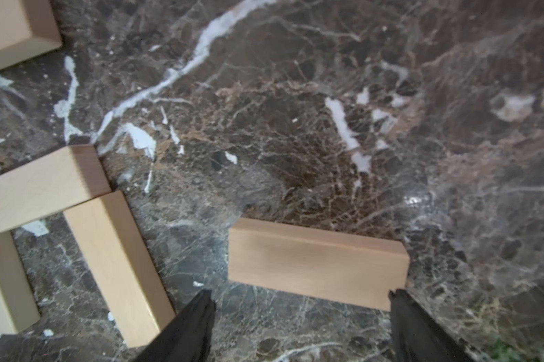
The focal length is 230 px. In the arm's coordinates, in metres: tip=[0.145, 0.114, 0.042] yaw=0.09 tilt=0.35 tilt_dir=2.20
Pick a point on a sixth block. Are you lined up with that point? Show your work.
Sixth block: pixel (317, 268)
Where the gripper would land: (309, 272)
Error right in the image ≈ 0.004 m
Error up in the image ≈ 0.003 m
Image right, in the arm's axes = (cos(yaw), sin(yaw)) = (cos(0.09), sin(0.09)) = (0.996, 0.090)
Image up, in the arm's axes = (-sin(yaw), cos(yaw)) = (-0.090, 0.996)
Move = error right · image right + error up · image up = 0.004 · (0.996, 0.090) + 0.003 · (-0.090, 0.996) = (0.004, 0.003) m
New position = tip + move = (0.145, 0.114) + (0.004, 0.003) = (0.149, 0.117) m
Length of the move = √(0.004² + 0.003²) = 0.005 m
Lined up (within 0.02 m)? 0.005 < 0.02, so yes
